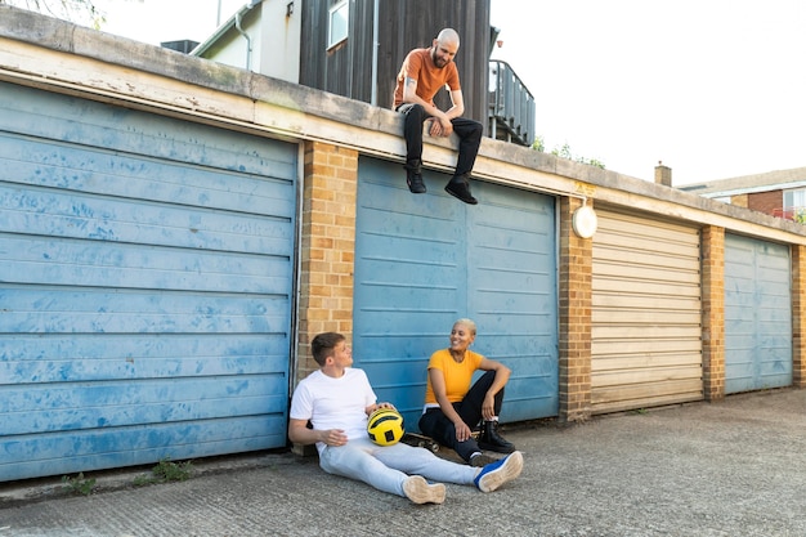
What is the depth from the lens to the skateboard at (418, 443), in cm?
512.1
